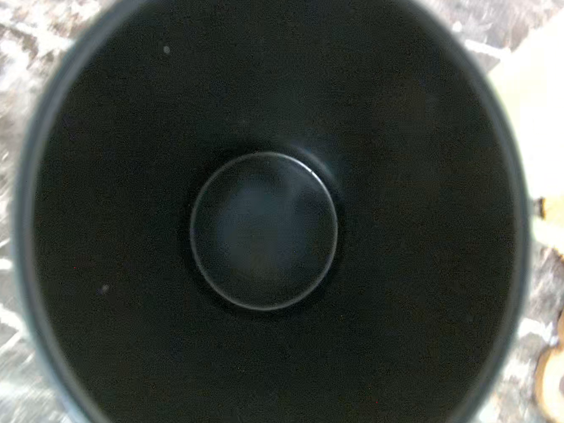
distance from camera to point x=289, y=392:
73 millimeters
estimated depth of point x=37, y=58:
209 millimeters
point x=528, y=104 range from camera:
145 millimeters
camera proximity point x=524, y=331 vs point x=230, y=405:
Point x=230, y=405
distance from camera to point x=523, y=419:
217 millimeters
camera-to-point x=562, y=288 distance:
243 millimeters
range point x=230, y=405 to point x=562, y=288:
306 millimeters
